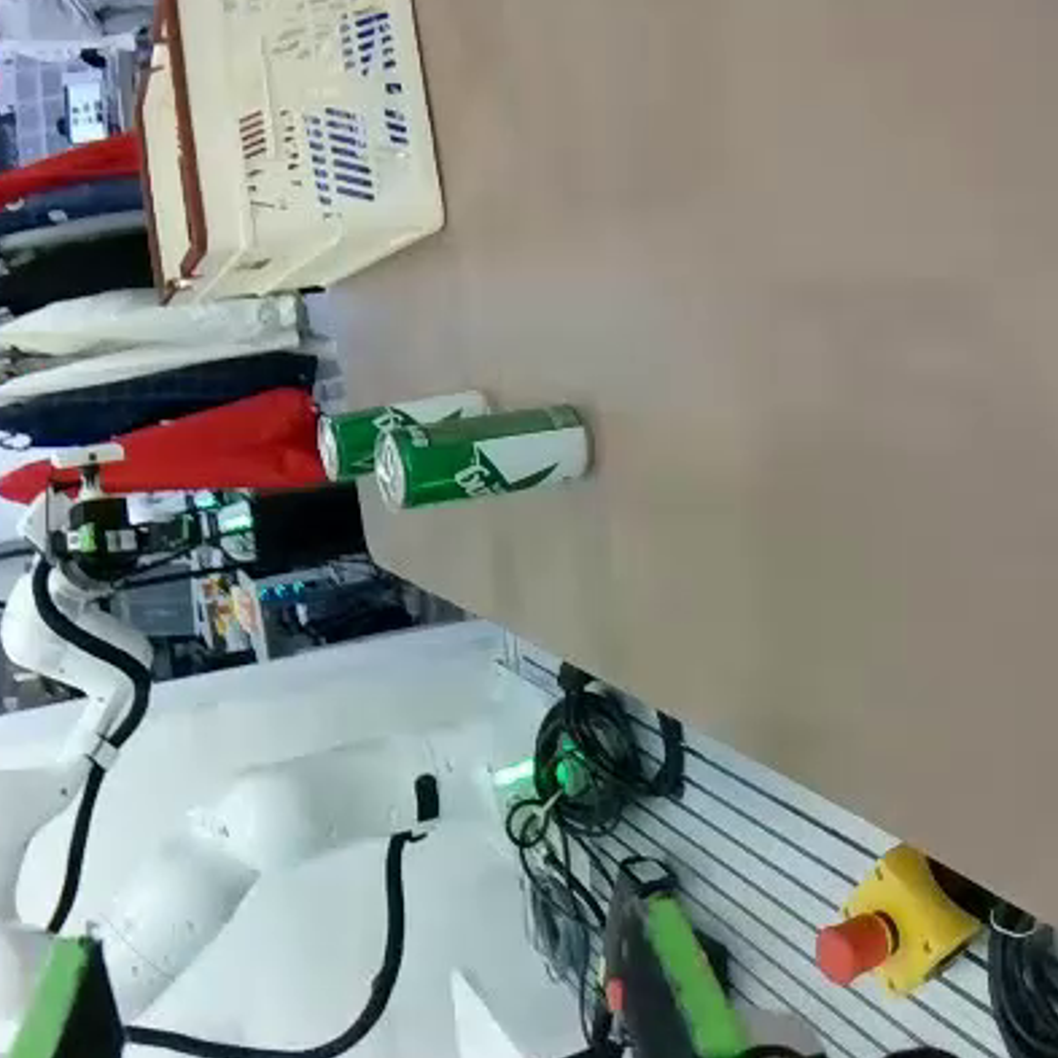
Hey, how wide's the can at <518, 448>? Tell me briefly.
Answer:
roughly 49mm
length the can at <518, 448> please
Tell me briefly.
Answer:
Somewhere around 138mm.
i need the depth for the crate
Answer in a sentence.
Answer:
Its depth is about 681mm.
